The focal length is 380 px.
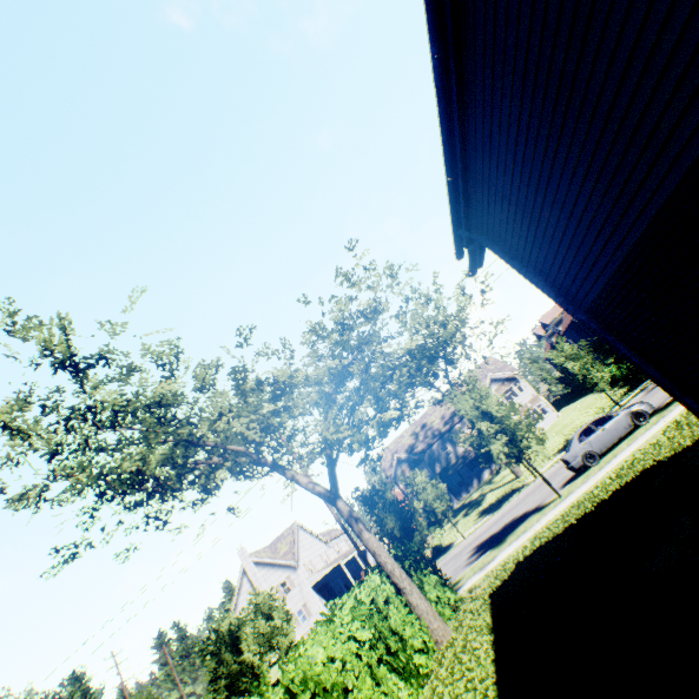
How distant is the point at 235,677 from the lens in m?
19.8

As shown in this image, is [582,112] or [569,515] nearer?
[582,112]

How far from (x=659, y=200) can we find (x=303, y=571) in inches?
1983

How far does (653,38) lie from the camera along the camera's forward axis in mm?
3274

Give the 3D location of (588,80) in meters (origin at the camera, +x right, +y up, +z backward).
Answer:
(2.53, 2.83, -4.02)

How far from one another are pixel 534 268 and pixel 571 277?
0.99 m

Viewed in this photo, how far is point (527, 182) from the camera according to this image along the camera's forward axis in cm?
606

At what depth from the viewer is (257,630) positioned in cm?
2137

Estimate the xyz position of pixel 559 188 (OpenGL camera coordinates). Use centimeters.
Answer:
(308, 236, -555)

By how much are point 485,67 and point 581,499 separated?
52.3 ft

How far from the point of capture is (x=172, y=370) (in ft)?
36.1

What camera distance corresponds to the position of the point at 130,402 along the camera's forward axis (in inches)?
421

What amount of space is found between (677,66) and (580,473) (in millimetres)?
20565

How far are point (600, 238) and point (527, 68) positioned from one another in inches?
101

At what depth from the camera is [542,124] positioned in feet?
16.3

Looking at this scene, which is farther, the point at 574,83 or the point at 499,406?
the point at 499,406

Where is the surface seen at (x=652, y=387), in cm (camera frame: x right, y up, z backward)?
(2072, -261, -2542)

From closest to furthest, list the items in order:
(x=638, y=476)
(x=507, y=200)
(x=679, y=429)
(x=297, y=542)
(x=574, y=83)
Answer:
1. (x=574, y=83)
2. (x=507, y=200)
3. (x=638, y=476)
4. (x=679, y=429)
5. (x=297, y=542)

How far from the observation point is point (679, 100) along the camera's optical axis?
11.3ft

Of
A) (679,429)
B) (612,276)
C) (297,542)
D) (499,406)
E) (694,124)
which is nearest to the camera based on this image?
(694,124)

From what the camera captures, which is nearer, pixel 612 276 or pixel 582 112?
pixel 582 112

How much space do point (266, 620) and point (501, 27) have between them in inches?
1477

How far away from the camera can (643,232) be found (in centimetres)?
487
